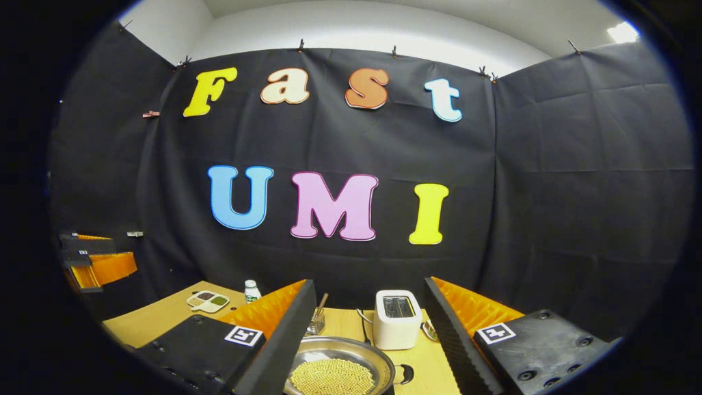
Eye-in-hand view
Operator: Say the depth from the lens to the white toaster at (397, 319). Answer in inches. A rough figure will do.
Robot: Its depth is about 20 inches.
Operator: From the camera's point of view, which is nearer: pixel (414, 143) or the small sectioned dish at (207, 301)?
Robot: The small sectioned dish at (207, 301), it seems.
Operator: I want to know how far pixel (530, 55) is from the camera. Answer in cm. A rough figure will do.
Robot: I'd say 115 centimeters.
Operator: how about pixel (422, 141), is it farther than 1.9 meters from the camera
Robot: No.
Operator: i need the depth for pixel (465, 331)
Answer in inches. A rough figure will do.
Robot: 3 inches.
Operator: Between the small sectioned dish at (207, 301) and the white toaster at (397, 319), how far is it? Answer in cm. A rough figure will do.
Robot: Estimated: 75 centimeters.
